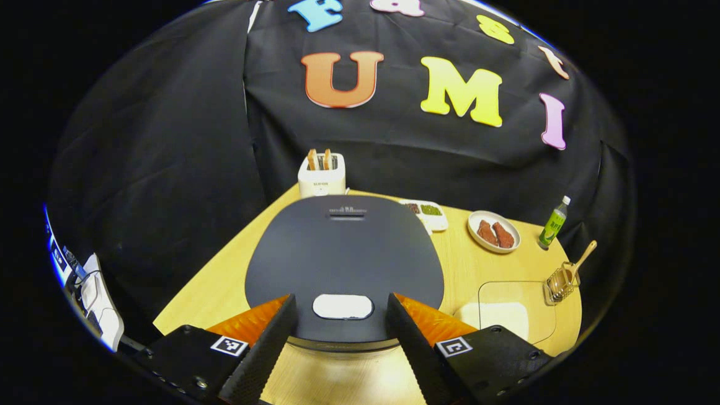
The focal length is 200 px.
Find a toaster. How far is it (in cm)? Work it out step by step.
Pixel: (322, 173)
Edge pixels: (297, 177), (344, 173)
Size in pixels = √((344 - 297)² + (177 - 173)²) = 47 px
Actual size ≈ 11.4 cm
Distance = focal length × actual size / size in pixels = 200 × 11.4 / 47 = 48.5 cm
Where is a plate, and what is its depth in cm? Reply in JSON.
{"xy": [493, 231], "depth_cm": 49.2}
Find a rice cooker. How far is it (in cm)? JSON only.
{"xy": [345, 256], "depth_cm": 19.6}
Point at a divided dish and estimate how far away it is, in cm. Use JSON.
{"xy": [430, 211], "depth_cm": 57.6}
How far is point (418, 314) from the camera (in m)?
0.109
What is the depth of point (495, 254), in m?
0.413
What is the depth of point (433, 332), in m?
0.085
